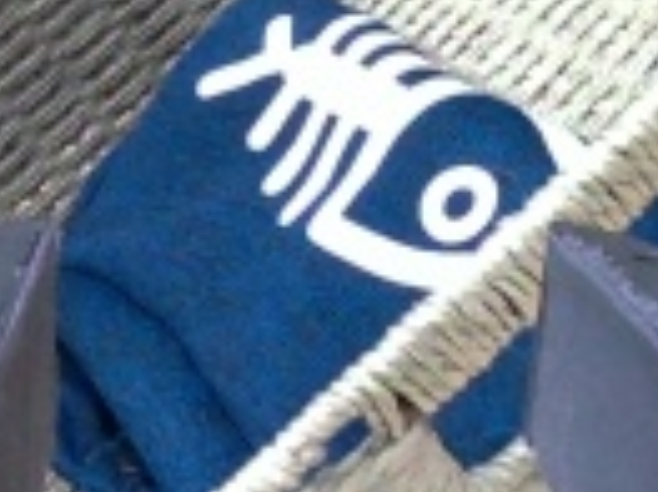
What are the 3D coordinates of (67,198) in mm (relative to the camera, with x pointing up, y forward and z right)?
(19, 423, -104)

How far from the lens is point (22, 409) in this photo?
8.3cm

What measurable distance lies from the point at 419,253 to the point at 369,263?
1.3 centimetres

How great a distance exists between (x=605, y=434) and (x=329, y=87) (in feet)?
0.814

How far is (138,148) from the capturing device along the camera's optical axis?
364mm

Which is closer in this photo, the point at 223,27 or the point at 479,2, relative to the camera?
the point at 223,27

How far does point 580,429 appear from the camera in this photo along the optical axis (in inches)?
3.81

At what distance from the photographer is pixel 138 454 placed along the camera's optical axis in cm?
29.7

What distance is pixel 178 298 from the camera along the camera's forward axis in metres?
0.312

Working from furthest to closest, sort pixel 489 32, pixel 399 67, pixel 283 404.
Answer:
1. pixel 489 32
2. pixel 399 67
3. pixel 283 404

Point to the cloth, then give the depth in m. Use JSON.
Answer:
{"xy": [258, 223], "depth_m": 0.321}

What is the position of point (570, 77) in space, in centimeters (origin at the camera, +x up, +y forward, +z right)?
(5.6, 37.1, 7.8)

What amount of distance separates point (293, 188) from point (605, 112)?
104 millimetres

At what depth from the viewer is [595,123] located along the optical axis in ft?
1.161

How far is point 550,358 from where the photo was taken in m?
0.104

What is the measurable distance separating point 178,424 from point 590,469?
19.5 cm

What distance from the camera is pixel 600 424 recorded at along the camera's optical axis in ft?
0.306

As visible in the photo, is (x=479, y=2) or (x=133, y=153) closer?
(x=133, y=153)
